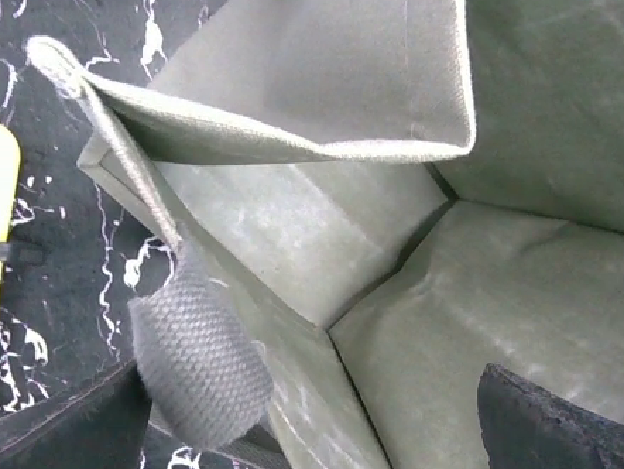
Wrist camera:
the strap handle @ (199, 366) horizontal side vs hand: left
